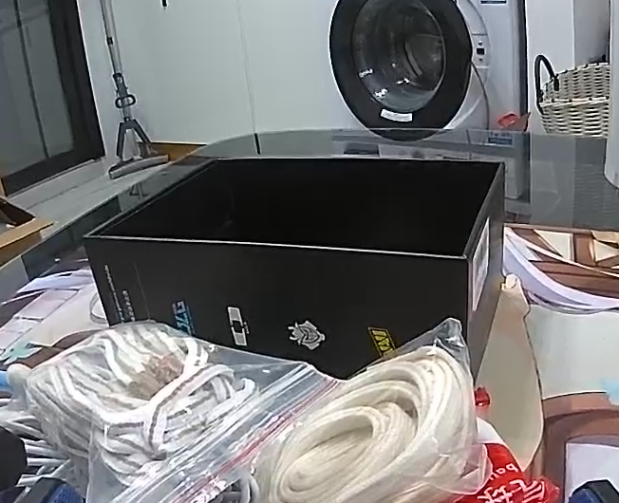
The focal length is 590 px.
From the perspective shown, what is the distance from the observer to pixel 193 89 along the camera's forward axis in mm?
2248

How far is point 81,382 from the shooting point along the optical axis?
0.182 metres

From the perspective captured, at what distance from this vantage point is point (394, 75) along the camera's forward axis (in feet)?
5.329

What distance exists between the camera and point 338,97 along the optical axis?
5.963 ft

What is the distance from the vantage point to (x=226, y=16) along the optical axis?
6.527 feet

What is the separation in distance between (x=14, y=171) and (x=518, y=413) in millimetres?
2442

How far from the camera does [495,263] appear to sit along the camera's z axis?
27.1cm

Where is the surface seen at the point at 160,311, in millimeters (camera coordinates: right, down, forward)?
(-68, 27, 259)

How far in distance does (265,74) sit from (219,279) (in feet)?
6.141

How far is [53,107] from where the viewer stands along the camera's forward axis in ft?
7.558

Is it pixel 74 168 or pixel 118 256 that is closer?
pixel 118 256

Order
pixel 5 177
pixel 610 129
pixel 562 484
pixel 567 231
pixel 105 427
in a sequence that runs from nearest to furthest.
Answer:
pixel 105 427
pixel 562 484
pixel 567 231
pixel 610 129
pixel 5 177

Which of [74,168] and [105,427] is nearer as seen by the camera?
[105,427]

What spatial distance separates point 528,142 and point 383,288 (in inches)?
19.00

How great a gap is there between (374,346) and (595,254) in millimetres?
202

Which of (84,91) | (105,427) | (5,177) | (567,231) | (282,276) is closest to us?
(105,427)

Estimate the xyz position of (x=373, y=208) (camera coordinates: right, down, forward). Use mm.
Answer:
(35, -24, 321)

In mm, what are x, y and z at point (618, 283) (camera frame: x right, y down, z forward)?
(180, 14, 306)

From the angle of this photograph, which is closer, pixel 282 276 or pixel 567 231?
pixel 282 276

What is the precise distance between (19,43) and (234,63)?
0.955 metres

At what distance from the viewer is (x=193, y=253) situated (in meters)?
0.236

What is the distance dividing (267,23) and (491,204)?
1826 millimetres

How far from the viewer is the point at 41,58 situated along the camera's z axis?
2.211 m
